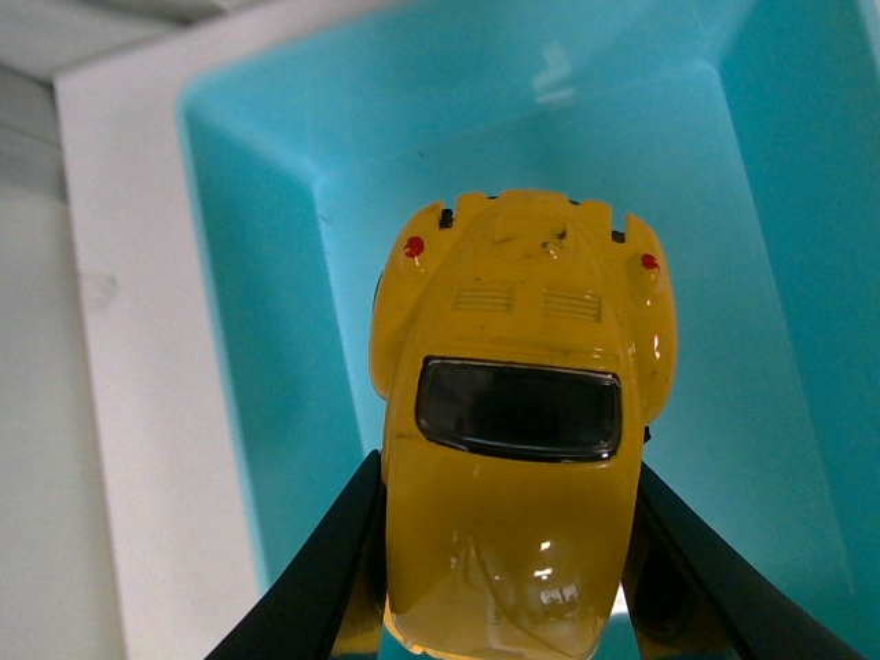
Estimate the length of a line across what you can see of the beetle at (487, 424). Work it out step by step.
True span ≈ 3.6 cm
Edge pixels: (385, 424), (648, 424)
Span in the image = 648 − 385 = 263 px
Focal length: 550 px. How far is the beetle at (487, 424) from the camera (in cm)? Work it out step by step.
Depth = focal length × true span / span in the image = 550 × 3.6 / 263 = 7.5 cm
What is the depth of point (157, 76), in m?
0.342
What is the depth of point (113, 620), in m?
0.350
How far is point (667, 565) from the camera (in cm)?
7.2
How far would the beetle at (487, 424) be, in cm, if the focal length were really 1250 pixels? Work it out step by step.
Depth = focal length × true span / span in the image = 1250 × 3.6 / 263 = 17.1 cm
